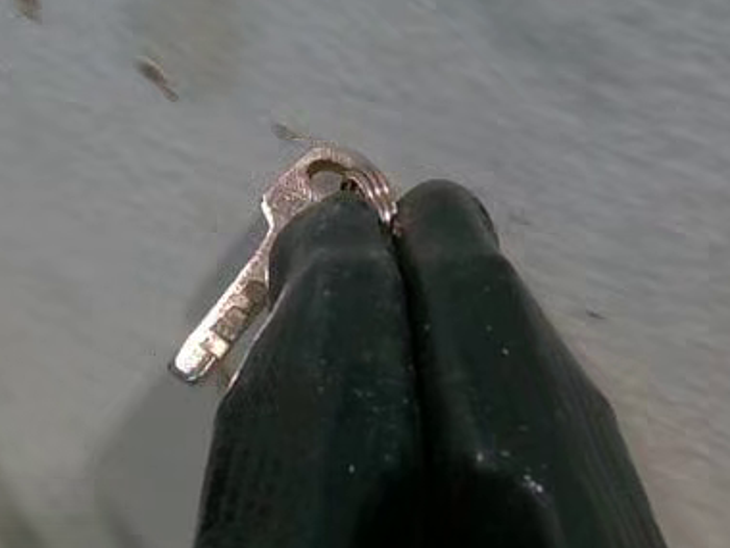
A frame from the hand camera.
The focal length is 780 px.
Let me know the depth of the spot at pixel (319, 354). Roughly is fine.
Around 0.07 m.
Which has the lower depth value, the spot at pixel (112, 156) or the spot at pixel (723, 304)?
The spot at pixel (723, 304).
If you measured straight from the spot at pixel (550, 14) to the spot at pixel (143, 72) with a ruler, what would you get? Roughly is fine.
The distance is about 0.08 m.
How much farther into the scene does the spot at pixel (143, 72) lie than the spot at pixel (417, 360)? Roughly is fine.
That's about 0.07 m.
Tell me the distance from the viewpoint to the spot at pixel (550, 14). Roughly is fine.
It's about 0.10 m away.
